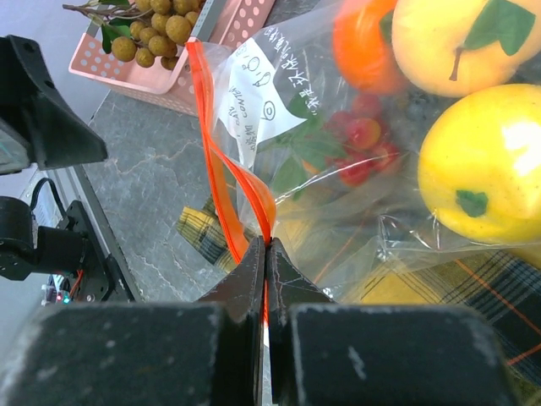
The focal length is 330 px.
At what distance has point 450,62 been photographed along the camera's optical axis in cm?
15.6

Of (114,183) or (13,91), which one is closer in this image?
(13,91)

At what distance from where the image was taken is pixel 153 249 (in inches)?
15.67

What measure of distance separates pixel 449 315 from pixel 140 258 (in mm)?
419

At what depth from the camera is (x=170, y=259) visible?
376 mm

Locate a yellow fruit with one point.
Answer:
(486, 161)

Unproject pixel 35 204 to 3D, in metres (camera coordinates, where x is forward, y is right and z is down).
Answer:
(0.626, -0.449, 0.000)

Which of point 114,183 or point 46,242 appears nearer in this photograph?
point 46,242

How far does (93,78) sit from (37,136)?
245 mm

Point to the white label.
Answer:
(262, 93)

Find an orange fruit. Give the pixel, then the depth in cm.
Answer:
(363, 42), 17.9 cm

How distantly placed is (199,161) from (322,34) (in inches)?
9.52

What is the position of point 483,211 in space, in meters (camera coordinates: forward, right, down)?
(0.144, 0.094, 0.003)

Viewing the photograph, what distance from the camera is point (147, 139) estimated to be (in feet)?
1.545

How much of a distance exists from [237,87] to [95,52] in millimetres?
447

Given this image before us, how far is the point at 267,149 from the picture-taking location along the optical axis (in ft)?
0.606

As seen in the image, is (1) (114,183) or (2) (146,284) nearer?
(2) (146,284)

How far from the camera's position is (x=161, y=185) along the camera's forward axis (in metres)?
0.422

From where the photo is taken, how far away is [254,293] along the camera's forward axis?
3.32 inches

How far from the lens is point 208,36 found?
0.325m
